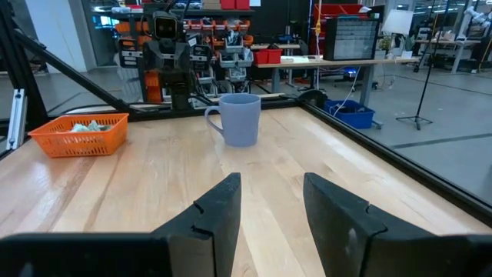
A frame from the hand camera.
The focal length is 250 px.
Along the direction of approach, how far does the blue cup located at column 238, row 108 lie ahead of the tips?
37.9 centimetres.
How far must I translate sideways so my jaws align with the blue cup located at column 238, row 108?
Left 2.8 centimetres.
